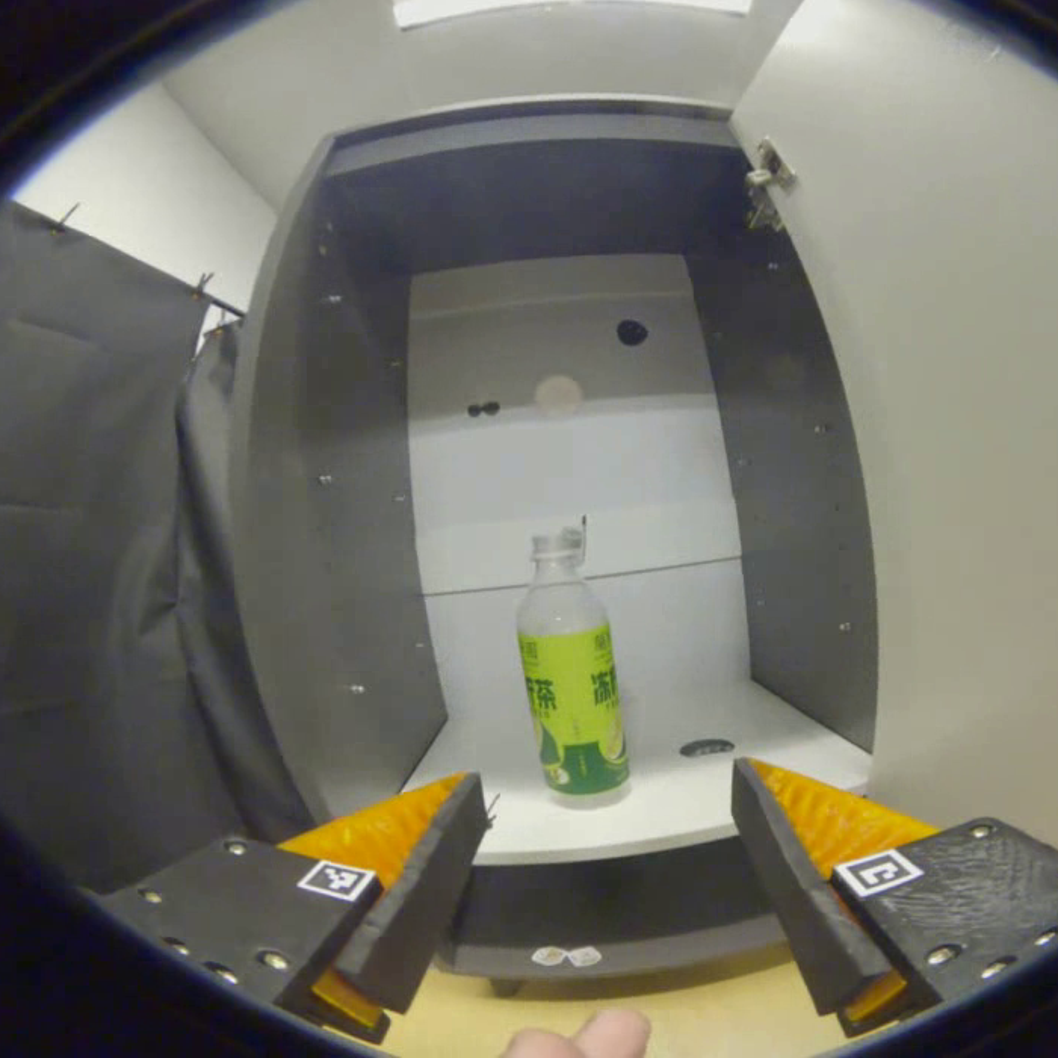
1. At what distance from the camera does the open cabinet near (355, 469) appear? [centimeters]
36.9 cm
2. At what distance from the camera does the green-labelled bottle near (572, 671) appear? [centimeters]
29.9 cm
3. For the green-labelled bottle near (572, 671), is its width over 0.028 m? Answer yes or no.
yes
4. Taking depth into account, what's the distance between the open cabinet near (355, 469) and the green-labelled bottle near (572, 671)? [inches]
10.0 in
